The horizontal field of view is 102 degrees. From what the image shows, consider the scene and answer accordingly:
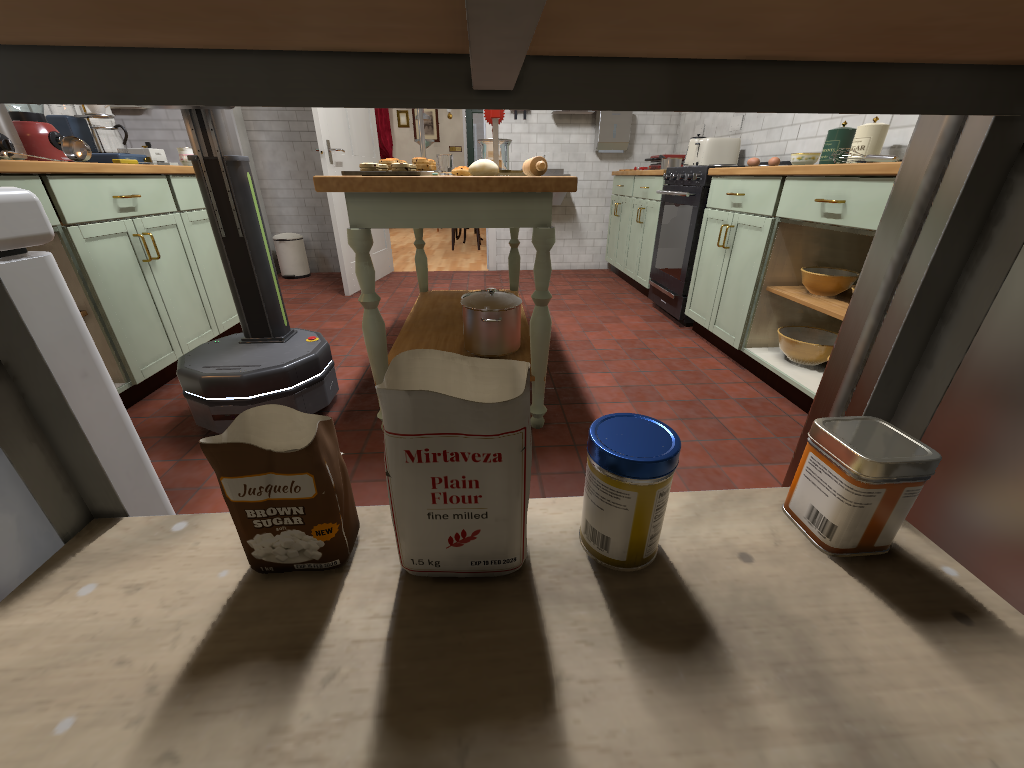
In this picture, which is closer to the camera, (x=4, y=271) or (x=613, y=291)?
(x=4, y=271)

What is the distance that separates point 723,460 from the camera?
4.630ft

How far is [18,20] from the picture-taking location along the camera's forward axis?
23.5 cm

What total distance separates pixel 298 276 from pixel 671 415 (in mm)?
3589

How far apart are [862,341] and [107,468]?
3.304 ft

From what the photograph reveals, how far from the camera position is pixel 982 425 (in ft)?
1.471

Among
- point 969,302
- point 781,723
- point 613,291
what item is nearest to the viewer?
point 781,723

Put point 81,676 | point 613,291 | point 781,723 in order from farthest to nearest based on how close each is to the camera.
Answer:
point 613,291
point 81,676
point 781,723

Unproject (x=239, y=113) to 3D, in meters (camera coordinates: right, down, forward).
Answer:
(-2.271, -2.255, 3.475)

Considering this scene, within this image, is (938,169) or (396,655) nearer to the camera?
(396,655)

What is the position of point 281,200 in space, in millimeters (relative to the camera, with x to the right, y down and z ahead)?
(-2113, -1682, 3822)

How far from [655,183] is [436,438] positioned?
317.0cm

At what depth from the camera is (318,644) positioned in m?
0.335

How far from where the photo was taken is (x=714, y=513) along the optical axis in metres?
0.466

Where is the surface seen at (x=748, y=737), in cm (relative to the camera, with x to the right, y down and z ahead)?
(15.9, 23.7, 28.0)

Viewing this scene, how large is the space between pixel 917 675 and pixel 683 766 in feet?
0.670

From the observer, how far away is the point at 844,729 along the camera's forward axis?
11.19 inches

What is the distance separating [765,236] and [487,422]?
6.501 feet

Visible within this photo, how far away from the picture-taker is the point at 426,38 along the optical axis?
10.40 inches

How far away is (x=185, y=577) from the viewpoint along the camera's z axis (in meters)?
0.390

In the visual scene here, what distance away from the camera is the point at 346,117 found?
10.306ft

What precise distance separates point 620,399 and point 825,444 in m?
1.399

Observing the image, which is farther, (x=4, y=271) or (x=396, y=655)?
(x=4, y=271)
